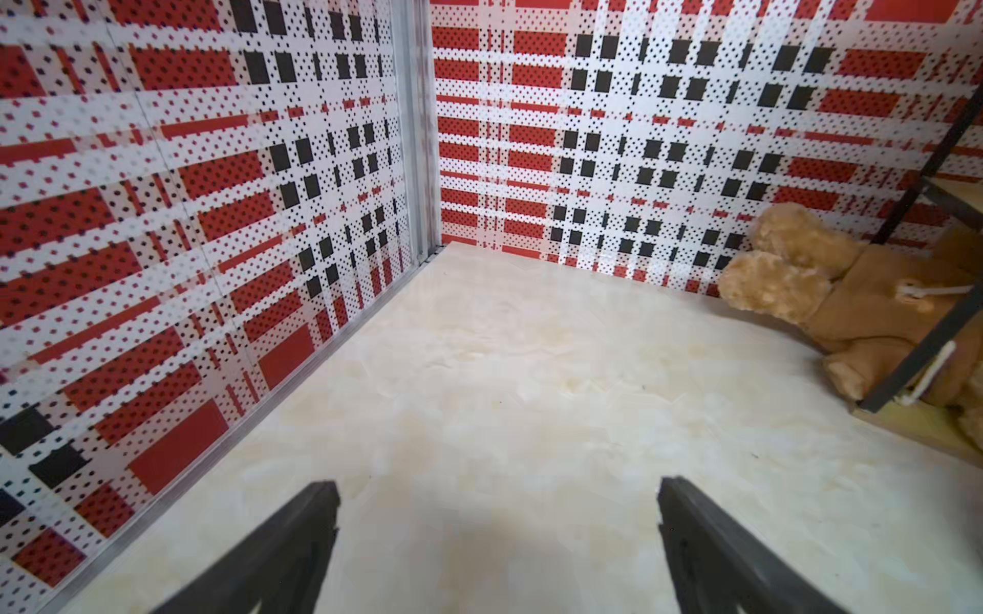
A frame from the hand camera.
Prompt: Is the plush toy leftwards compared to the claw? (Y/N)
Response: N

